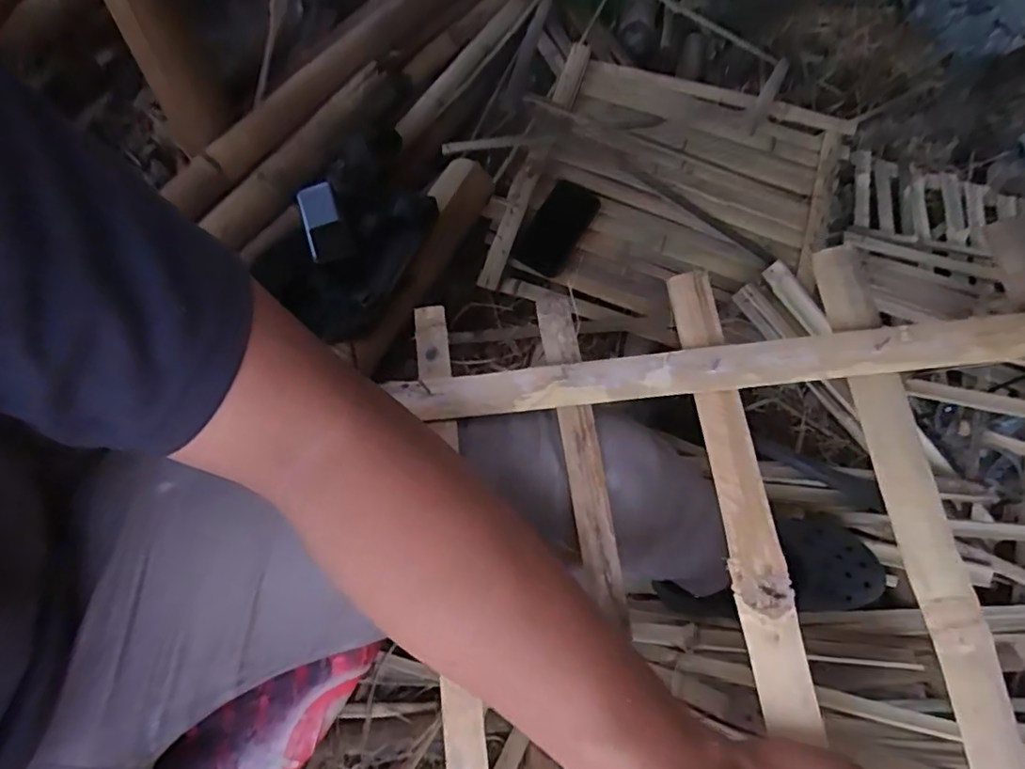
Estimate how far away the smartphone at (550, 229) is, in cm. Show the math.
Edges: (583, 186), (531, 270)
Real span across the view ~ 15.9 cm
Span in pixels = sqrt((583 - 531)**2 + (270 - 186)**2) = 99 px
Focal length ~ 580 px
Distance = focal length * real span / span in pixels = 580 * 15.9 / 99 = 93.2 cm
